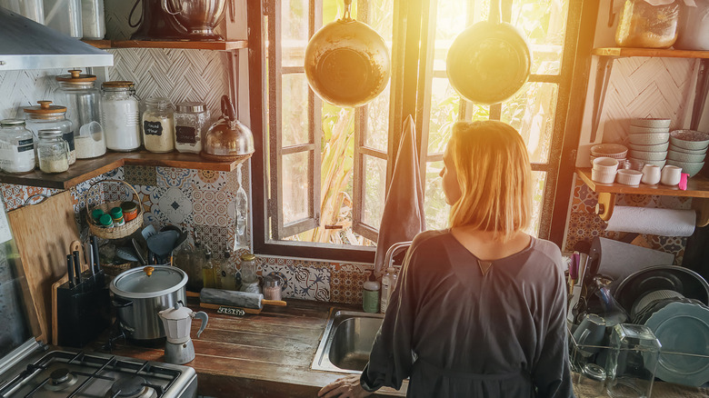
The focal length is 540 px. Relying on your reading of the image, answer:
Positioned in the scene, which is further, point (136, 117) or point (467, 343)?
point (136, 117)

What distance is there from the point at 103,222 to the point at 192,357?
0.59 meters

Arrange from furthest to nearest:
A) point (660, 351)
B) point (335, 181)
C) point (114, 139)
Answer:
point (335, 181) → point (114, 139) → point (660, 351)

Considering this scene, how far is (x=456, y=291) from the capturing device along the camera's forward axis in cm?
136

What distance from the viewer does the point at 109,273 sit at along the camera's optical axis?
7.41 feet

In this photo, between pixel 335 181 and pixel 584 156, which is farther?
pixel 335 181

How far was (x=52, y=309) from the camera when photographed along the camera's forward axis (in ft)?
6.33

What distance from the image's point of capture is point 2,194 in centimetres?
179

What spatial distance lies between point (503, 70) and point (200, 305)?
1533 mm

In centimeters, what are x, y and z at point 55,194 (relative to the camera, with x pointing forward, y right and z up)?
(202, -113, 2)

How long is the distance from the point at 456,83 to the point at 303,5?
2.61ft

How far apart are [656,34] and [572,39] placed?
12.5 inches

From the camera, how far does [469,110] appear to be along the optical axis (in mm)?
2133

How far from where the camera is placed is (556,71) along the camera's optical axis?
208cm

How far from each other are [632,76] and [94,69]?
2101mm

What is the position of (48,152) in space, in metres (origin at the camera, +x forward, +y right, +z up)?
(1.74, -0.99, 0.15)

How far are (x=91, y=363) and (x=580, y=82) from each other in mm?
2031

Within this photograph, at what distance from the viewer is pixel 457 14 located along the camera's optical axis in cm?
222

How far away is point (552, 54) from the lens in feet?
6.89

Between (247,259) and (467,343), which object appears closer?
(467,343)

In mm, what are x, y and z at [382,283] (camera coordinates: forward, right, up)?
(2246, 116, -353)

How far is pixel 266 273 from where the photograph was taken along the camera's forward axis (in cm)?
238

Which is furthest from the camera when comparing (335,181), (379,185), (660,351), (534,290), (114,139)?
(335,181)
